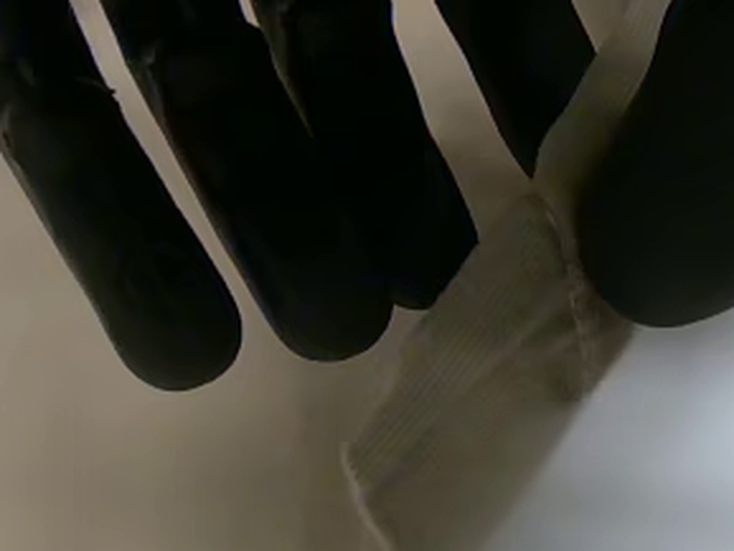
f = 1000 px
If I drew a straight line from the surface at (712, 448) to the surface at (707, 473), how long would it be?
approx. 6 millimeters
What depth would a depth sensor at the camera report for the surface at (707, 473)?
approx. 225 millimeters
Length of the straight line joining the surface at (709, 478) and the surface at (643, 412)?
approx. 22 millimeters
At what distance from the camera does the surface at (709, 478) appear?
approx. 224 millimeters
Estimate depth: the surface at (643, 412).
approx. 236 millimeters
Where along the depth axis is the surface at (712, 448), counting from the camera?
approx. 228 millimeters
